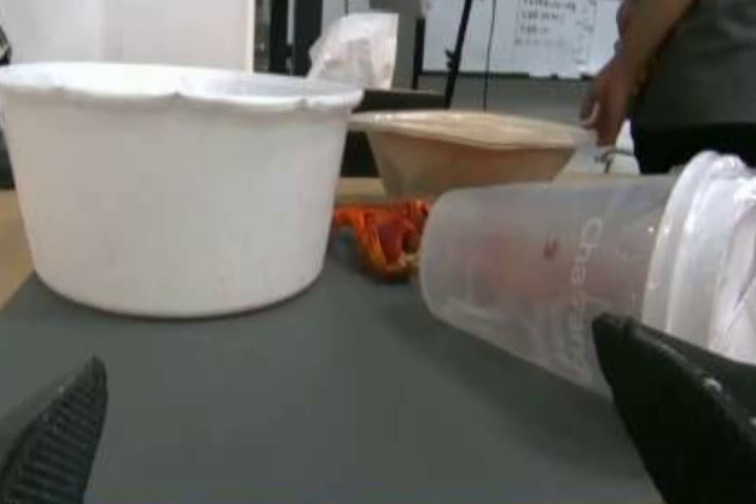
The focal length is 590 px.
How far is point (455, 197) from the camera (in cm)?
31.4
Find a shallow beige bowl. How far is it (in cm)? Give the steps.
Position in the image: (466, 143)
Edge pixels: (372, 154), (574, 154)
Size in the image = 574 - 372 = 202 px
Physical size ≈ 16.6 cm
Depth = focal length × physical size / size in the image = 590 × 16.6 / 202 = 48.5 cm
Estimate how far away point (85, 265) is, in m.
0.310
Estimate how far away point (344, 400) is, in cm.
25.9
